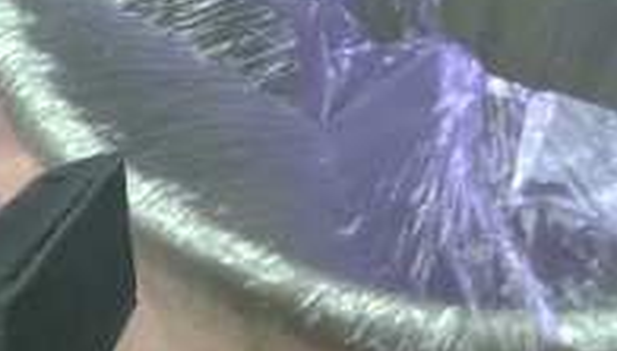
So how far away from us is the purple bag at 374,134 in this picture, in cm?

15.9 cm

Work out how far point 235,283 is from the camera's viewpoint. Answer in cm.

11.5 cm

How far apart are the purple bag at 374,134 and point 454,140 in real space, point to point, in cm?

2.5 cm

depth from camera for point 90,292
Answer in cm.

8.0 cm

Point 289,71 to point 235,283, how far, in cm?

8.2 cm

